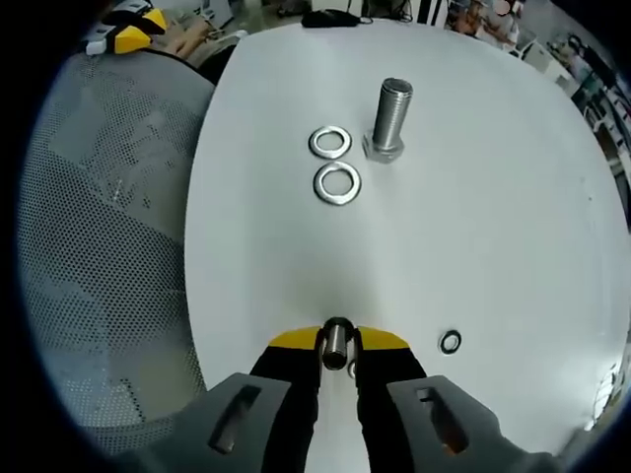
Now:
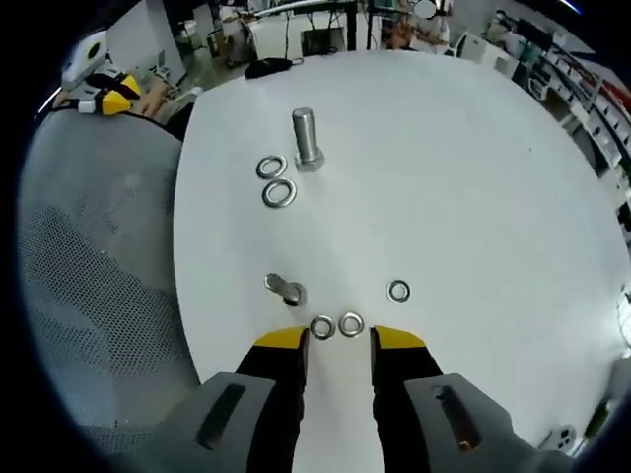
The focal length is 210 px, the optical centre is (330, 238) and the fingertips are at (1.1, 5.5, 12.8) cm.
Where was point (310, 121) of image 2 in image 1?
[404, 102]
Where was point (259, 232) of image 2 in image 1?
[302, 229]
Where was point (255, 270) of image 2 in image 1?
[287, 274]
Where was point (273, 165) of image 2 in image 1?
[332, 140]
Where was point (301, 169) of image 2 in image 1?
[370, 157]
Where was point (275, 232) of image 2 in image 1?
[324, 234]
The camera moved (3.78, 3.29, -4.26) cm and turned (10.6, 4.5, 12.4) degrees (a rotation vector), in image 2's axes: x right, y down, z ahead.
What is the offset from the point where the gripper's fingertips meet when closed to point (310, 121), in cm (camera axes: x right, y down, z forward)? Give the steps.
Match in image 1: (404, 102)
Lens distortion: too large to triangulate
Estimated depth ≈ 16.4 cm
Right of the camera ≈ -1.8 cm
Down from the camera ≈ -10.3 cm
From the fingertips = (right, down, depth) − fingertips = (-1.8, -10.3, 16.4) − (1.1, 5.5, 12.8) = (-2.9, -15.8, 3.6) cm
Would closing now pinch that exact spot? no
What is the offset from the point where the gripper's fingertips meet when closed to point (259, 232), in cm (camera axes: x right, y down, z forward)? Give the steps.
Match in image 1: (302, 229)
Lens distortion: small
With the camera's turn undone = (302, 229) rotated by (-10.6, -4.5, -12.4) degrees = (288, 276)
Disparity in y = 276 − 232 = 44 px
Pixels from centre = 276 − 238 = 38 px
Depth = (focal length × move down − pixels from centre × move ahead) / disparity = (210 × 3.29 − 38 × (-4.26)) / 44 = (690.9 − (-161.88)) / 44 = 852.78 / 44 = 19.4 cm
Right of the camera ≈ -6.8 cm
Down from the camera ≈ -0.6 cm
From the fingertips = (right, down, depth) − fingertips = (-6.8, -0.6, 19.4) − (1.1, 5.5, 12.8) = (-7.9, -6.1, 6.6) cm
Would closing now pinch that exact spot? no
